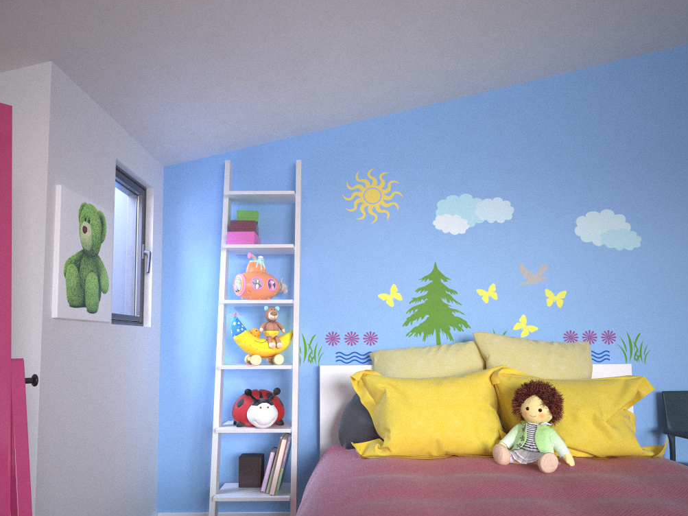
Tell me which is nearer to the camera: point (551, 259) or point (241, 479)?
point (241, 479)

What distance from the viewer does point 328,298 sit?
10.2 ft

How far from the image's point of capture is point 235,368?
9.09ft

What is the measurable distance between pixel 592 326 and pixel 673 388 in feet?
1.67

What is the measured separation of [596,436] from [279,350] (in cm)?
143

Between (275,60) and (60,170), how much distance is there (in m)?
0.89

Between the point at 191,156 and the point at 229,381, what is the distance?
3.85ft

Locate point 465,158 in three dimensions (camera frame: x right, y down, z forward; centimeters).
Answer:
(64, -52, 322)

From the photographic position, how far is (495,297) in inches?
123

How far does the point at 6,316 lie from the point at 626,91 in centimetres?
312

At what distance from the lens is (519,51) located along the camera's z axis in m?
2.85

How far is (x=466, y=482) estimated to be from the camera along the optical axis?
1.91m

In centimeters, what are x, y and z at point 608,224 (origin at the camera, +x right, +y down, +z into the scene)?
(137, -18, 316)

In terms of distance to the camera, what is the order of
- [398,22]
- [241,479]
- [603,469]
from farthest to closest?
[241,479], [398,22], [603,469]

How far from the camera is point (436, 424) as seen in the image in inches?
92.3

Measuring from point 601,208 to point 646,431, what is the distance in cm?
116

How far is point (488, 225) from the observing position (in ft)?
10.4

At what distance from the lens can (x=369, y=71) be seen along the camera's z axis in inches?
105

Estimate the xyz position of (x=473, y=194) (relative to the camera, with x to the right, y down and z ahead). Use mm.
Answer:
(677, -330, 3191)

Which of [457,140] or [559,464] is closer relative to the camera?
[559,464]

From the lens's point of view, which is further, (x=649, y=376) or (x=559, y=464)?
(x=649, y=376)

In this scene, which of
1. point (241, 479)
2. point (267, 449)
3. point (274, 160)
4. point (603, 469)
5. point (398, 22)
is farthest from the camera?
point (274, 160)

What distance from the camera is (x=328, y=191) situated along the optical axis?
320 cm
